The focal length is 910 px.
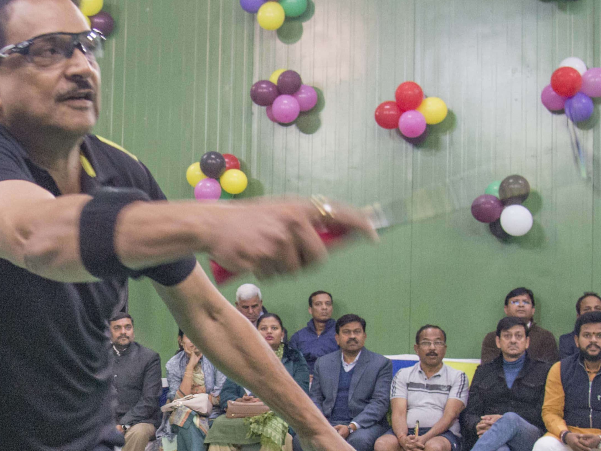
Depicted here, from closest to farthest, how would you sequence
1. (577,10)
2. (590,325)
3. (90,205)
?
(90,205), (590,325), (577,10)

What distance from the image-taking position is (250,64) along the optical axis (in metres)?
10.2

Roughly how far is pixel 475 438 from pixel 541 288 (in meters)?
2.05

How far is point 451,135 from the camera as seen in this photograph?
9.23 m

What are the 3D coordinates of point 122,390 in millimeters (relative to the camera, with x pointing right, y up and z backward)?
(-1650, -1532, -8502)

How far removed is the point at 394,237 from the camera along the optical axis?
940 cm

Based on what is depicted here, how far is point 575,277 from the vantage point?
8.62 meters

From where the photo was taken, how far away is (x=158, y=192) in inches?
85.3

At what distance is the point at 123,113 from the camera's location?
35.1 ft

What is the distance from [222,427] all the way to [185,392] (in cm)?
64

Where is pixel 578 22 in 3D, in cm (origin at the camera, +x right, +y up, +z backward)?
(270, 197, -883)

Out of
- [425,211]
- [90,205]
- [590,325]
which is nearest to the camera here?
[90,205]

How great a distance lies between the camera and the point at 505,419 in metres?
6.94

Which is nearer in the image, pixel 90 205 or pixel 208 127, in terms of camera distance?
pixel 90 205

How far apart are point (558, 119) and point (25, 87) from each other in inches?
304

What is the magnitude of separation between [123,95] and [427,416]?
549 centimetres

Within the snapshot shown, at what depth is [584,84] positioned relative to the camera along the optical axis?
8.55 m

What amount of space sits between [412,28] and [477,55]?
0.75 metres

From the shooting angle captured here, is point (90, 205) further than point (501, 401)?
No

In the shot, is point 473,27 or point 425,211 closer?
point 425,211

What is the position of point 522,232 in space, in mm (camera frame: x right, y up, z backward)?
(2107, -63, -8624)

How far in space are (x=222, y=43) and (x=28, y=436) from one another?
889 cm

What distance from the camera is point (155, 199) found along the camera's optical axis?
2.10 meters
